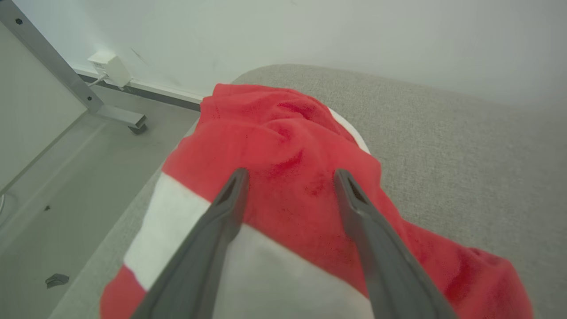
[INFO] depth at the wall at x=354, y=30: 33.9 cm.
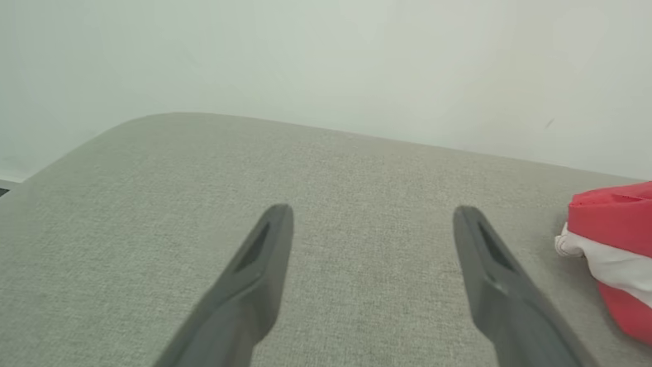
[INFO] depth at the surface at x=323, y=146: 43.5 cm.
